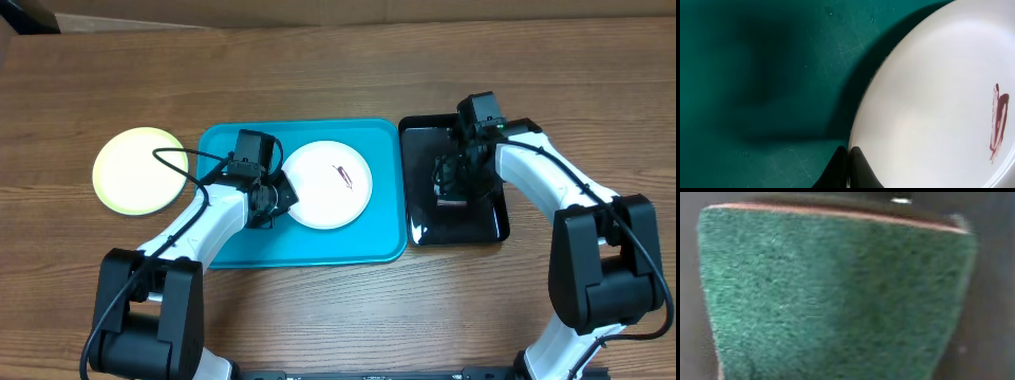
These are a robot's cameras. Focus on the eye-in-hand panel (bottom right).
<question>closer to camera: point column 993, row 261 or point column 759, row 337?
A. point column 759, row 337 B. point column 993, row 261</question>
<answer>A</answer>
<question>Any idea how far point column 699, row 220 is from point column 993, row 261?
A. 1.7 inches B. 2.9 inches C. 1.0 inches</question>
<answer>B</answer>
<question>What depth does the camera see the green scouring sponge at column 834, row 332 at?
A. 2.9 inches B. 5.2 inches C. 9.2 inches D. 16.2 inches</question>
<answer>A</answer>
<question>am i right that point column 1006, row 236 is further from camera than point column 699, row 220
A. No B. Yes</question>
<answer>B</answer>
